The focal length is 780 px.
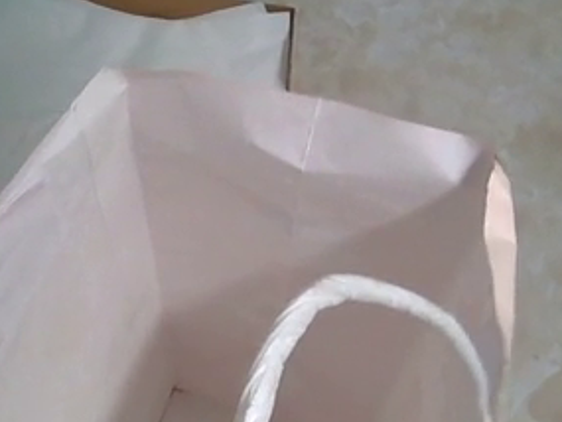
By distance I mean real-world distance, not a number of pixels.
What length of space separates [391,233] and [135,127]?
3.34 inches

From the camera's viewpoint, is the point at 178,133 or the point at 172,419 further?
the point at 172,419

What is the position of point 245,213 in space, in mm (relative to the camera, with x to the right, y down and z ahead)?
(-12, 1, 254)

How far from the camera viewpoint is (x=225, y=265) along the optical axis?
287mm

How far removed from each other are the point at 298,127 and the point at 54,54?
33.3 cm

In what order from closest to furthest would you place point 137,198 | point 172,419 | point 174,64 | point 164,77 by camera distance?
point 164,77 → point 137,198 → point 172,419 → point 174,64

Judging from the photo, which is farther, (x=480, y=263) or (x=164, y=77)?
(x=164, y=77)

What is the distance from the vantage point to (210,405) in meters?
0.43

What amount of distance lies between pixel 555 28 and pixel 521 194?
0.513 feet

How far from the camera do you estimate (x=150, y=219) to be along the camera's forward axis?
0.28 meters

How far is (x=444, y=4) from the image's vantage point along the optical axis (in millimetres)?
606

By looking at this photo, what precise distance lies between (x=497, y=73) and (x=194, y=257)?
0.36 m

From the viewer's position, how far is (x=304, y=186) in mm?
229

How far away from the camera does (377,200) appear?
0.729 feet

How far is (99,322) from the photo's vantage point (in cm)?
28.3

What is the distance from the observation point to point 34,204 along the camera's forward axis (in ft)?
0.70

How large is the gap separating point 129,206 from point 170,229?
0.02 meters

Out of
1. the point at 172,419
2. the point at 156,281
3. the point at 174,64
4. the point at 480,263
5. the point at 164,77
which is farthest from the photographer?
the point at 174,64

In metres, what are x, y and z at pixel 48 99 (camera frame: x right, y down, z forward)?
(-0.146, -0.070, 0.480)

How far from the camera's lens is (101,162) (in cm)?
23.7

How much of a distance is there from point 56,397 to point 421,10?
17.31 inches

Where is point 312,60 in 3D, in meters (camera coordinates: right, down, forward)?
(0.022, -0.109, 0.570)

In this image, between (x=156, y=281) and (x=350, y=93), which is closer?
(x=156, y=281)
